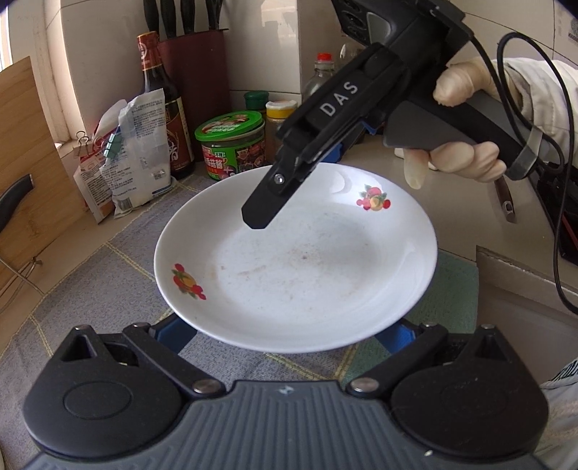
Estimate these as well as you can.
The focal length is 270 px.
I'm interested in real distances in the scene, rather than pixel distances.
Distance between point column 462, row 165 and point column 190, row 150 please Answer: ~0.381 m
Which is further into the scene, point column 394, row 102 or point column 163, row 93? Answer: point column 163, row 93
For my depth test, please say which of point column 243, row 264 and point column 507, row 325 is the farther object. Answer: point column 507, row 325
